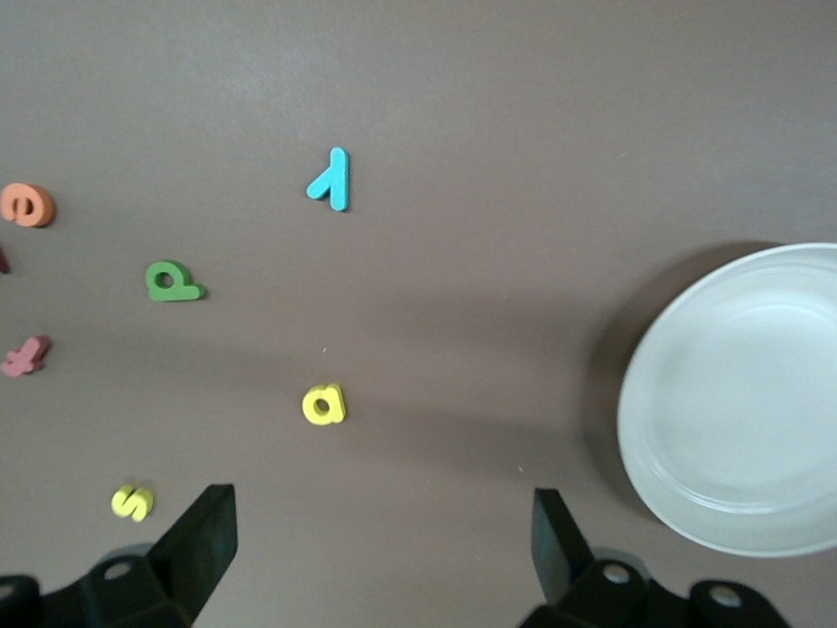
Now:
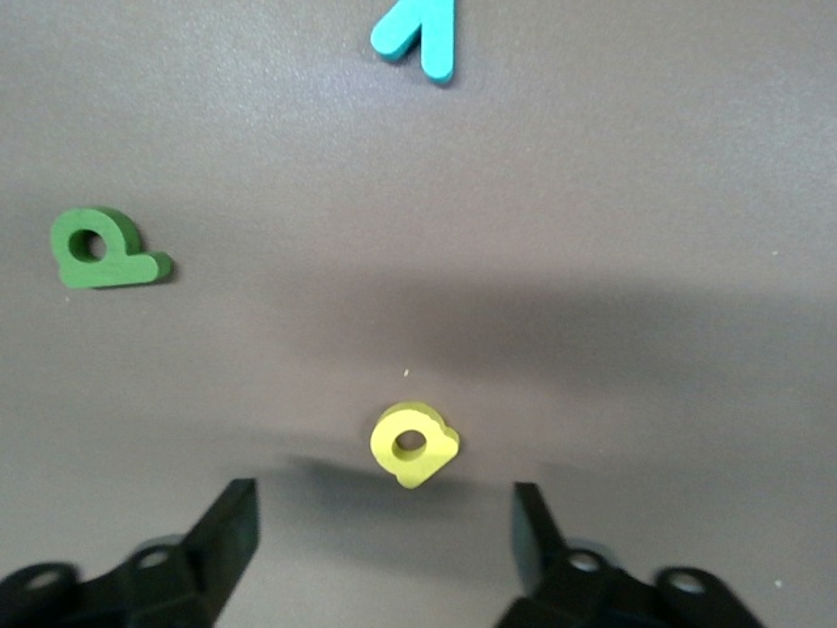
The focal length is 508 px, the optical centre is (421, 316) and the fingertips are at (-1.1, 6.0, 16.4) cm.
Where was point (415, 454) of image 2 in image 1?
[324, 413]
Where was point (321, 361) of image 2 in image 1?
[280, 344]
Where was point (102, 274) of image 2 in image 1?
[170, 294]
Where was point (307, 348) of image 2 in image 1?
[274, 336]
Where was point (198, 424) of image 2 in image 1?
[213, 375]
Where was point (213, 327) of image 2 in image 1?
[225, 324]
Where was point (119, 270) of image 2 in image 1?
[179, 292]
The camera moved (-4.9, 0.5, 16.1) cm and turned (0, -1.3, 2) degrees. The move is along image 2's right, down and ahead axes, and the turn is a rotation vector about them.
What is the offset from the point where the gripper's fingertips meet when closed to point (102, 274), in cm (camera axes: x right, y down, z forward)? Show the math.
In image 1: (170, 294)
Lens distortion: small
Without the rotation = (170, 294) rotated by (0, 1.3, -2) degrees = (184, 303)
Shift in x = 184 - 102 = 82 px
Pixels from centre = 184 - 421 = -237 px
Depth = (focal length × move right - pixels from centre × move ahead) / shift = (508 × (-4.9) - (-237) × 16.1) / 82 = (-2489.2 - (-3815.7)) / 82 = 1326.5 / 82 = 16.2 cm
Right of the camera = (x - centre x) × depth / focal length = (102 - 421) × 16.2 / 508 = -10.2 cm
Down from the camera = (y - centre y) × depth / focal length = (274 - 316) × 16.2 / 508 = -1.3 cm
Offset = (right, down, depth) - fingertips = (-10.2, -1.3, 16.2) - (-1.1, 6.0, 16.4) = (-9.1, -7.3, -0.2) cm
Between the fingers? no
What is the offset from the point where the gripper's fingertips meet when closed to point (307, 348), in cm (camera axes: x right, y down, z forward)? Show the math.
In image 1: (274, 336)
Lens distortion: small, but the point shifts too little to triangulate reliably
Depth ≈ 16.5 cm
Right of the camera = (x - centre x) × depth / focal length = (307 - 421) × 16.5 / 508 = -3.7 cm
Down from the camera = (y - centre y) × depth / focal length = (348 - 316) × 16.5 / 508 = 1.0 cm
Offset = (right, down, depth) - fingertips = (-3.7, 1.0, 16.5) - (-1.1, 6.0, 16.4) = (-2.6, -5.0, 0.1) cm
Between the fingers? no
